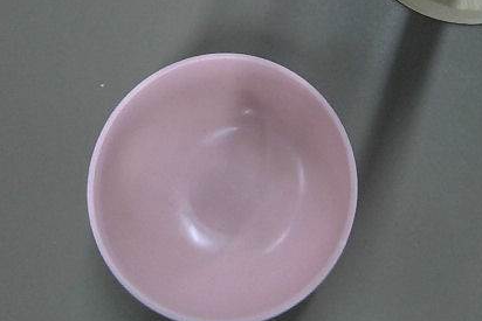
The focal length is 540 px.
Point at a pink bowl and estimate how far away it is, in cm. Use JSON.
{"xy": [224, 182], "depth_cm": 33.0}
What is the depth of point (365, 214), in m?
0.326
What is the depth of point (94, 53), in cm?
34.5
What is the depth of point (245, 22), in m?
0.348
